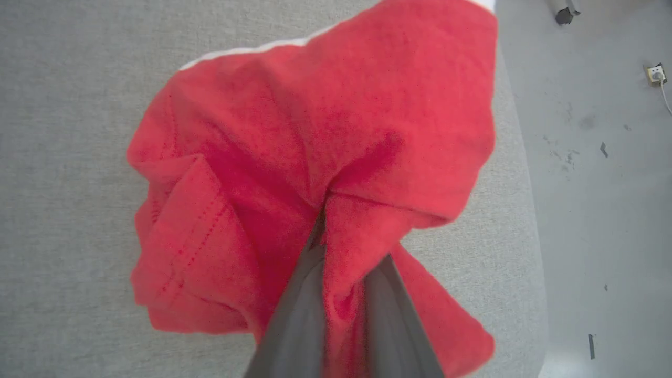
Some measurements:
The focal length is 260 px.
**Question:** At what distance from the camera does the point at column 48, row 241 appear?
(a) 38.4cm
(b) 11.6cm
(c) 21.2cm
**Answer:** b

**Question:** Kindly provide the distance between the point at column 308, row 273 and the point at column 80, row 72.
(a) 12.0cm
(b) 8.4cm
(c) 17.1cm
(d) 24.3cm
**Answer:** c

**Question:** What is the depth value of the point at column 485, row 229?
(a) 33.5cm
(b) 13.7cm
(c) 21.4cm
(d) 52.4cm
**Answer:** c

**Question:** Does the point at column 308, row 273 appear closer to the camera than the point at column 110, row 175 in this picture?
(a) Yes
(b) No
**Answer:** a

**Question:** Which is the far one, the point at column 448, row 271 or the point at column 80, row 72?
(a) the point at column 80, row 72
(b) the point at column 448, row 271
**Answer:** b

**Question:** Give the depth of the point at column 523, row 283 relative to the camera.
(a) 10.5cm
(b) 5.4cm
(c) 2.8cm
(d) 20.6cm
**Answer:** d

